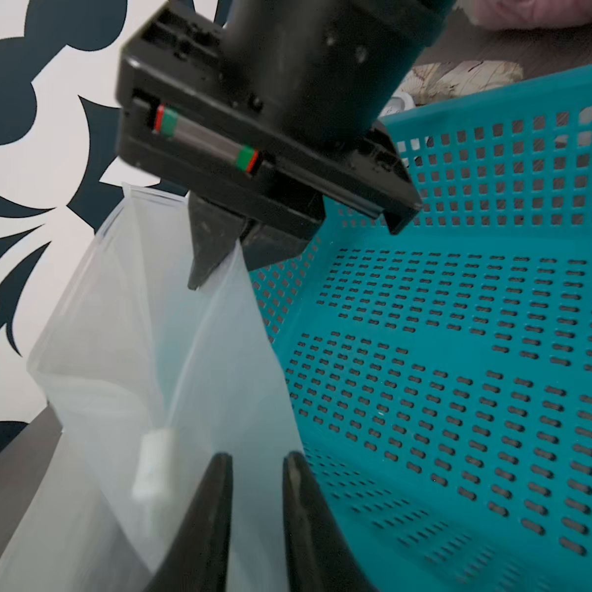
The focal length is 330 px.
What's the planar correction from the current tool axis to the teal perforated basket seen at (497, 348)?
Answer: right: 16.7 centimetres; down: 5.0 centimetres
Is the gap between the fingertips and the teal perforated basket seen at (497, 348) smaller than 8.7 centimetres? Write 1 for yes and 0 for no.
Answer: 0
